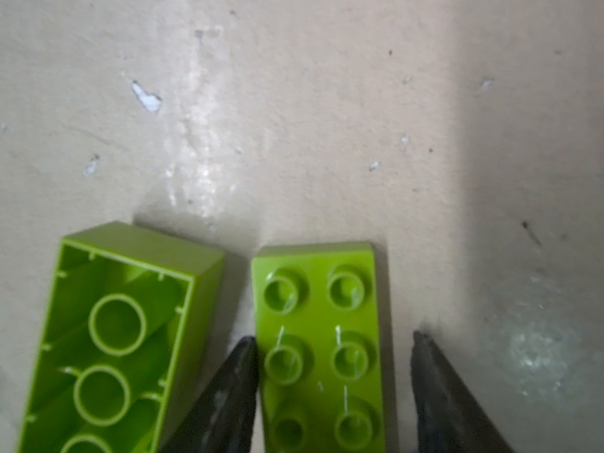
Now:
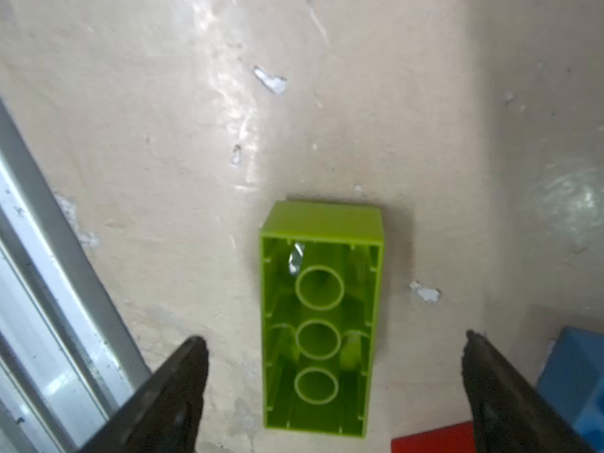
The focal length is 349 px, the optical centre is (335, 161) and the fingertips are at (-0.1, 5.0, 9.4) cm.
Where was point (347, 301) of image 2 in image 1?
[152, 353]
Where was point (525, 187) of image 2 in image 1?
[384, 263]
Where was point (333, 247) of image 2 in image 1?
[144, 275]
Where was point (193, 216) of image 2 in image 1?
[27, 223]
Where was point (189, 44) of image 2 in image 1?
[75, 46]
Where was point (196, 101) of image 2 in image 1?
[66, 101]
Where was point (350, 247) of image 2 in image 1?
[158, 277]
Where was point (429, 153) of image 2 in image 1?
[290, 205]
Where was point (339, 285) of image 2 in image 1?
[140, 325]
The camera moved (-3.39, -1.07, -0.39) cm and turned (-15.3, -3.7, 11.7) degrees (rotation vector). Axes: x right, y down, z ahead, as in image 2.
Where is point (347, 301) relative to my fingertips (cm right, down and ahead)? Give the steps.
Same point in image 1: (152, 353)
Lens distortion: small
Corrected for the turn = (152, 353) rotated by (15.3, 3.7, -11.7) degrees = (225, 268)
Parallax in x = 225 - 347 = -122 px
Pixels from centre = 225 - 335 = -110 px
Depth = (focal length * move right - pixels from centre * move ahead) / parallax = (349 * (-3.39) - (-110) * (-0.39)) / (-122) = (-1183.11 - 42.9) / (-122) = -1226.01 / (-122) = 10.0 cm
Right of the camera ~ 0.4 cm
Down from the camera ~ 3.8 cm
From the fingertips = (right, down, depth) - fingertips = (0.4, 3.8, 10.0) - (-0.1, 5.0, 9.4) = (0.5, -1.2, 0.6) cm
Would the fingertips close on that exact spot? maybe
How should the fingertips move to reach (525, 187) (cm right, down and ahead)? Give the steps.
Same point in image 1: (384, 263)
Lens distortion: small
Corrected for the turn = (384, 263) rotated by (15.3, 3.7, -11.7) degrees = (415, 154)
Parallax in x = 415 - 525 = -110 px
Pixels from centre = 415 - 335 = 80 px
Depth = (focal length * move right - pixels from centre * move ahead) / parallax = (349 * (-3.39) - 80 * (-0.39)) / (-110) = (-1183.11 - (-31.2)) / (-110) = -1151.91 / (-110) = 10.5 cm
Right of the camera = (x - centre x) * depth / focal length = (525 - 335) * 10.5 / 349 = 5.7 cm
Down from the camera = (y - centre y) * depth / focal length = (187 - 161) * 10.5 / 349 = 0.8 cm
From the fingertips = (right, down, depth) - fingertips = (5.7, 0.8, 10.5) - (-0.1, 5.0, 9.4) = (5.8, -4.2, 1.1) cm
Would the fingertips close on that exact spot? no
